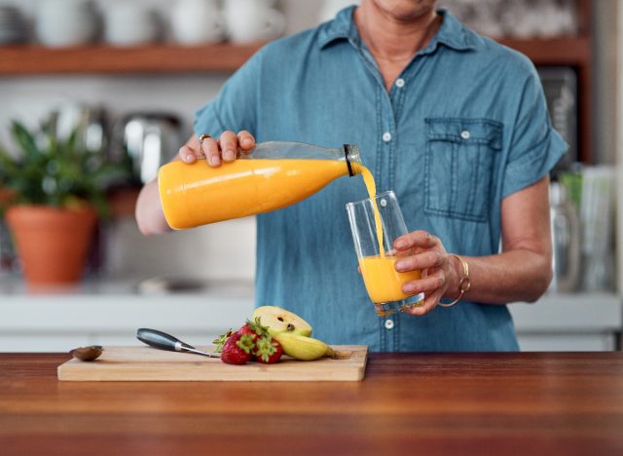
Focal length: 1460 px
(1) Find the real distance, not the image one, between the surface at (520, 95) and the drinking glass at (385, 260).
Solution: 1.5ft
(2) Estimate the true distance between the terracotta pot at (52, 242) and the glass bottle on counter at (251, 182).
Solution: 4.7ft
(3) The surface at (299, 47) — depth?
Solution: 7.1ft
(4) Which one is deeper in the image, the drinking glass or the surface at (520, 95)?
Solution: The surface at (520, 95)
